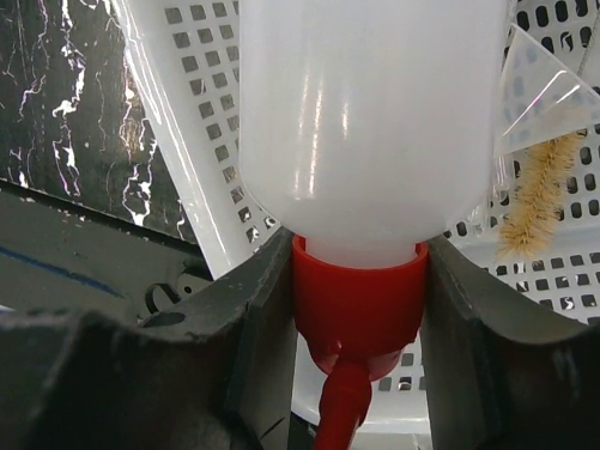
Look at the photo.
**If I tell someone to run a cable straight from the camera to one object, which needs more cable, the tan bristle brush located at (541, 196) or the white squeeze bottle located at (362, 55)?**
The tan bristle brush.

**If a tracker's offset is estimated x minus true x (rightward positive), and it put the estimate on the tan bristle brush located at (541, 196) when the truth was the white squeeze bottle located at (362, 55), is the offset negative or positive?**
Positive.

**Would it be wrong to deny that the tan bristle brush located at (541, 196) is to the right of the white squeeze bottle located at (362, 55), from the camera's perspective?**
Yes.

